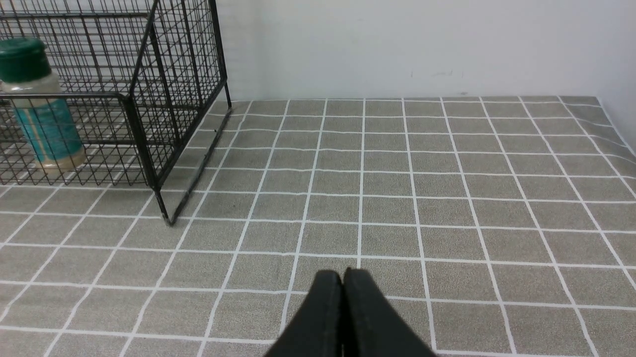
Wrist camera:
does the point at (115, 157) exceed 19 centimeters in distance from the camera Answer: yep
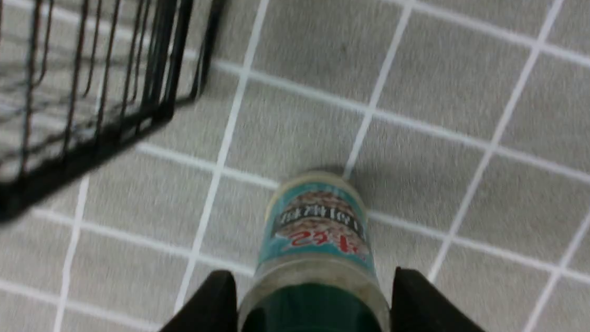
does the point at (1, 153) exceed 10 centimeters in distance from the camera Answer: yep
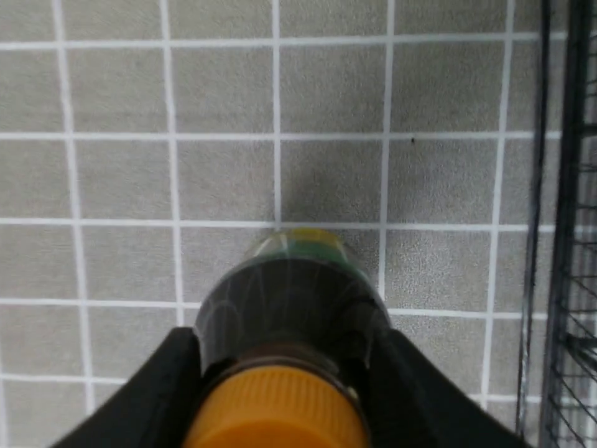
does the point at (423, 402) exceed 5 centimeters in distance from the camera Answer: yep
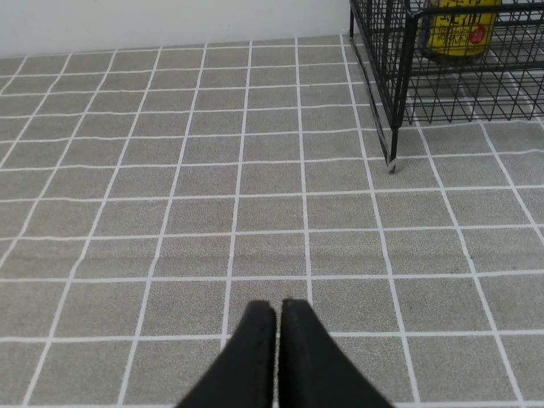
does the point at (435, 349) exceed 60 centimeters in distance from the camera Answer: nope
